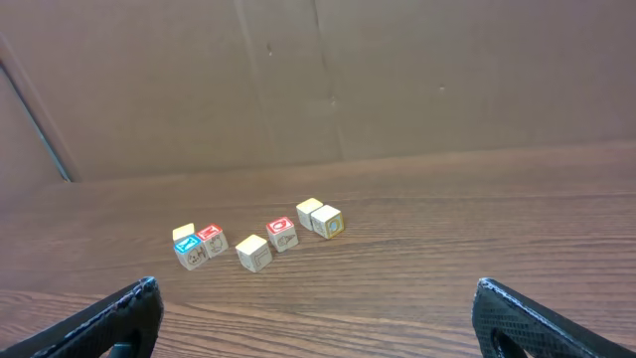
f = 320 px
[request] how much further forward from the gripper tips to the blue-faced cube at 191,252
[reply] 268 millimetres
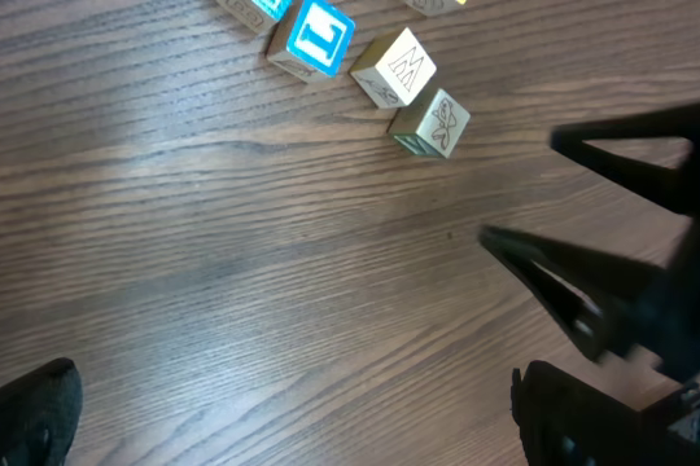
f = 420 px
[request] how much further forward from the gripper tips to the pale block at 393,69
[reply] 172 millimetres
